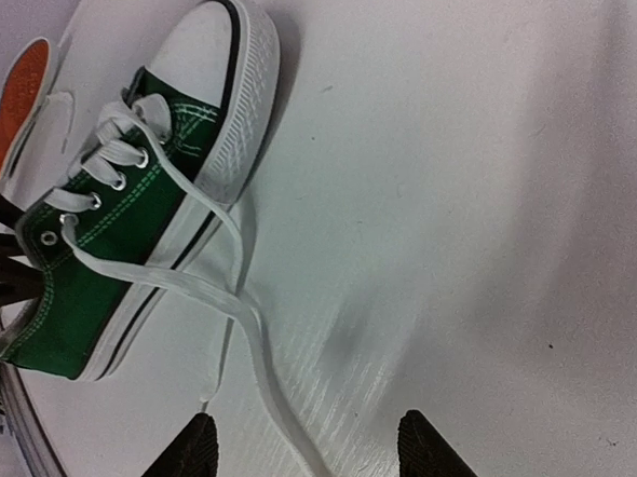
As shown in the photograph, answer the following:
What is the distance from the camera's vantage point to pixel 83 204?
0.499 feet

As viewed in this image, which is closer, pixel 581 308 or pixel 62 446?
pixel 581 308

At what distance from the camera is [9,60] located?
430mm

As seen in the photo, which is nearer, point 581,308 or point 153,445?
point 581,308

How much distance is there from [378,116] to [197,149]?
0.078 meters

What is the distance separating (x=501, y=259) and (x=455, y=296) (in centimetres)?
2.0

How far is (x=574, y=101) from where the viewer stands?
10.2 centimetres

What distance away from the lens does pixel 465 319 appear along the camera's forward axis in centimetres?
11.3

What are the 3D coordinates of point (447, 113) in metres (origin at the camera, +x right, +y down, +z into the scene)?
(0.048, -0.046, 0.127)

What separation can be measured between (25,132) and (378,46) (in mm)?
553

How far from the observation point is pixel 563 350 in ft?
0.312

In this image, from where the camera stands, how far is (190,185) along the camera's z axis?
0.502ft

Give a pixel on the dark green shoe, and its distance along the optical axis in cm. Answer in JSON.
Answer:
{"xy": [89, 295], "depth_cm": 17.0}

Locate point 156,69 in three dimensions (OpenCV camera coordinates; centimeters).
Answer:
(-8.0, -8.4, 16.0)

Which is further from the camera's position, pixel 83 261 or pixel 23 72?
pixel 23 72

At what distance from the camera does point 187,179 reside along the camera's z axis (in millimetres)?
154

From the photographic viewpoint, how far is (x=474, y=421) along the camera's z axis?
4.15 inches

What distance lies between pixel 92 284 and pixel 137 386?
0.073 meters

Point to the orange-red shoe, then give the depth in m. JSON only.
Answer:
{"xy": [16, 107], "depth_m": 0.406}
